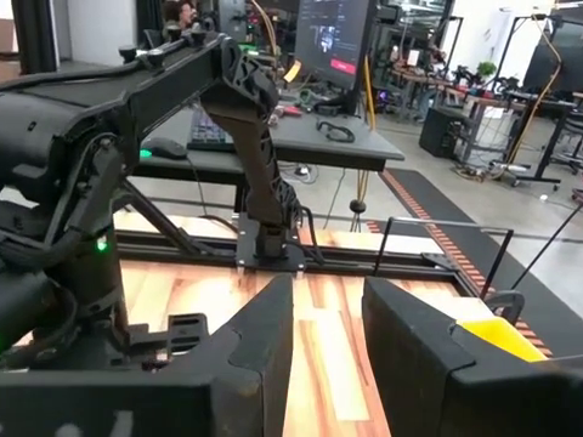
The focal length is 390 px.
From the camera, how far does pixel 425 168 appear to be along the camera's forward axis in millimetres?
4059

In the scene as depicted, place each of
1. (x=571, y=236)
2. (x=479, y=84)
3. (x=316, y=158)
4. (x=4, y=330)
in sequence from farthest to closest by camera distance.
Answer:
(x=479, y=84) → (x=571, y=236) → (x=316, y=158) → (x=4, y=330)

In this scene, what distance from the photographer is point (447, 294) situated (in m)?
0.708

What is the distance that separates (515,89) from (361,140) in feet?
11.425

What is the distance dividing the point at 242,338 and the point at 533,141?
5.248 meters

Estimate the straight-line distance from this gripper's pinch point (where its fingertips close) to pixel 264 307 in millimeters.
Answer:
32

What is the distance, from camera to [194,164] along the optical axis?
98.4 cm

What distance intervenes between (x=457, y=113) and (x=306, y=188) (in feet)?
7.667

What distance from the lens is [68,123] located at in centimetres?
21.3

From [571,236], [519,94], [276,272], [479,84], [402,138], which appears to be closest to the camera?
[276,272]

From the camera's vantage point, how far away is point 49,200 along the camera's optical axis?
0.220 meters

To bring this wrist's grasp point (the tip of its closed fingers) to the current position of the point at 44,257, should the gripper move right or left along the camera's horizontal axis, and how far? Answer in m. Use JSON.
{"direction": "left", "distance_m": 0.144}

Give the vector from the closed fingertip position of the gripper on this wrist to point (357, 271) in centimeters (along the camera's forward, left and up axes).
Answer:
(62.9, -11.3, -8.0)

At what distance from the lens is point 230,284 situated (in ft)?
2.179

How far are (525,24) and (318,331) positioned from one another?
4.949 meters

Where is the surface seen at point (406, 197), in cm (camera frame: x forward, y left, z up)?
(324.4, -95.3, 17.6)

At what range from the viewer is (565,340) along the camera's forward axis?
76.98 inches

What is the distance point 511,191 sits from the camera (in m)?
3.815

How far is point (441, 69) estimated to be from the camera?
184.48 inches

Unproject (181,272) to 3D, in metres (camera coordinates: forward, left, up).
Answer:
(0.673, 0.187, -0.093)

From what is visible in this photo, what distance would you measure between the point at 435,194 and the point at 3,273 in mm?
3502

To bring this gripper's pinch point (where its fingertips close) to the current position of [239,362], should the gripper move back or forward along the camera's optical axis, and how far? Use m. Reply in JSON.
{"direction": "back", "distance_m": 0.049}

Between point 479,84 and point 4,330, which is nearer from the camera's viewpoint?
point 4,330

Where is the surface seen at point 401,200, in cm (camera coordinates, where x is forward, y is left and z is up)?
(317.2, -89.3, 14.2)

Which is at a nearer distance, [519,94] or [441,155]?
[519,94]

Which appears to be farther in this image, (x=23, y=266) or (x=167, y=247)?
(x=167, y=247)

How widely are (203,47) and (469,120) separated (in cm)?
442.2
